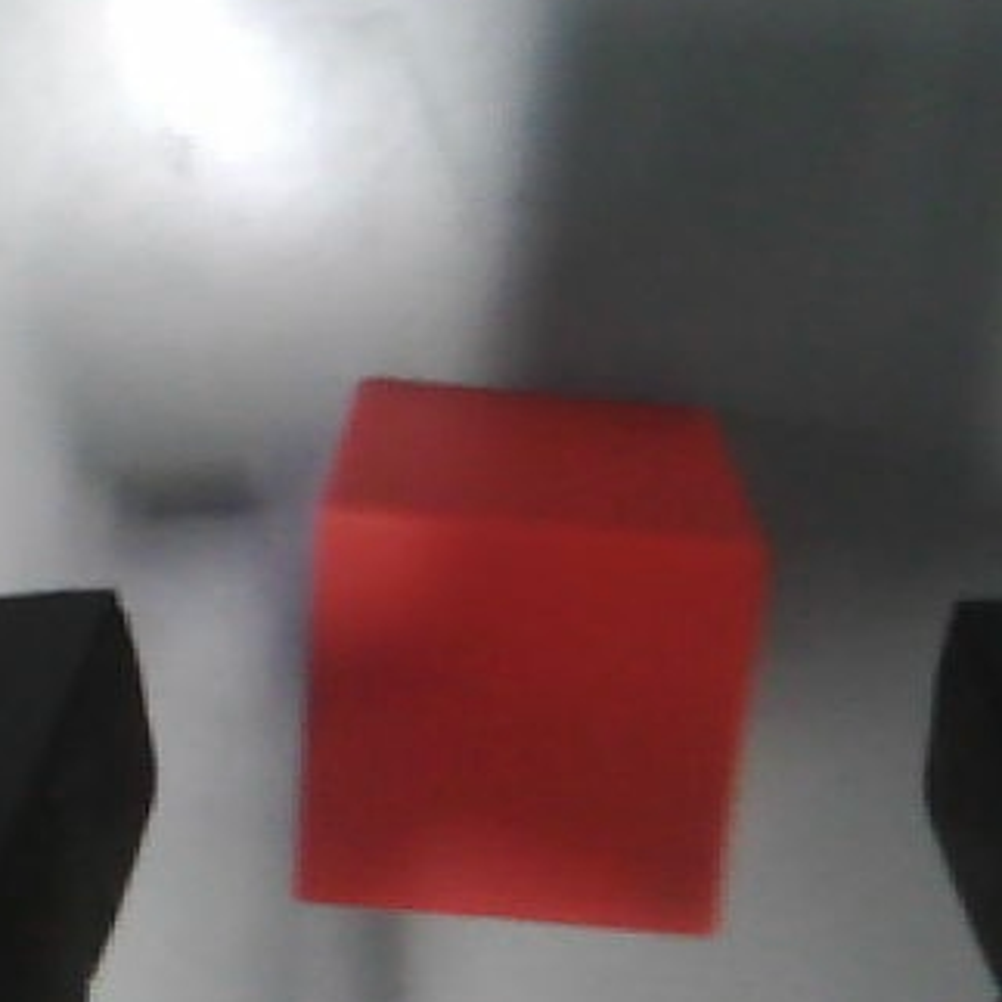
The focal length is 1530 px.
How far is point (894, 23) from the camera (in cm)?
14.3
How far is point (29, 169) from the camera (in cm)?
14.9
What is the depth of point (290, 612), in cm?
16.0
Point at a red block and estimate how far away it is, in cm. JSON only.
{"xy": [544, 566], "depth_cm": 12.0}
